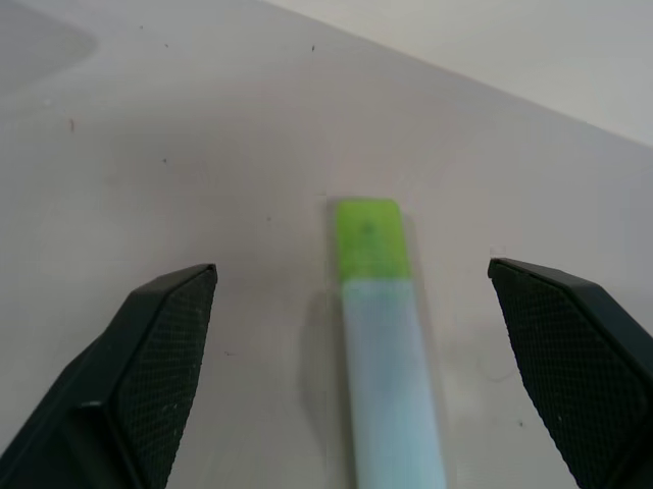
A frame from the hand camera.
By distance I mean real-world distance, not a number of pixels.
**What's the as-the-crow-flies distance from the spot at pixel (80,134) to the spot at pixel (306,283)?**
approximately 4.9 in

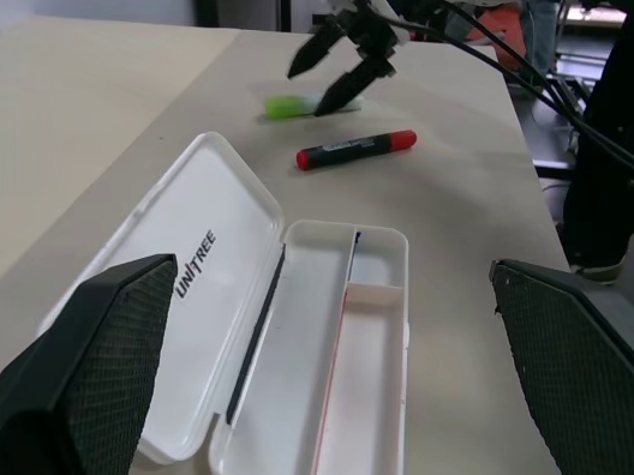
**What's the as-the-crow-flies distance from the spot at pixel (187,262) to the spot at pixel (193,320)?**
approximately 1.2 in

